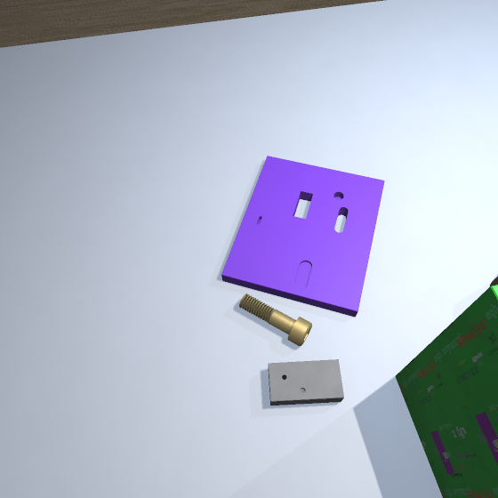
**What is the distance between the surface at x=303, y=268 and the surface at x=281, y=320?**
~8.1 cm

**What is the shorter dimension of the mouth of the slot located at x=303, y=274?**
~1.6 cm

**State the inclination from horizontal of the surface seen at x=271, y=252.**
~0 deg

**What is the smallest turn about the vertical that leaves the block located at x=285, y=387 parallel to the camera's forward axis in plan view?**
~89 deg

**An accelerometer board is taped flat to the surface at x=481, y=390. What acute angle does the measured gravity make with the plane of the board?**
~0 deg

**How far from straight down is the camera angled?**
~30 deg

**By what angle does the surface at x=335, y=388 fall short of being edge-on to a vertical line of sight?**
~90 deg

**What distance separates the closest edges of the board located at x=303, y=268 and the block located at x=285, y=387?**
~6.5 cm

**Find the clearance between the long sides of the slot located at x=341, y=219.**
~1.2 cm

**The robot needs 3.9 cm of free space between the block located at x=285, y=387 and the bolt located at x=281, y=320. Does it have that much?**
no

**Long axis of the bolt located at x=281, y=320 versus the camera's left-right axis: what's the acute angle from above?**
~31 deg

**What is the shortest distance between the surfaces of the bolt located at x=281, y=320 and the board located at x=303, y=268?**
~1.5 cm

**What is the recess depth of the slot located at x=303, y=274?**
~0.4 cm

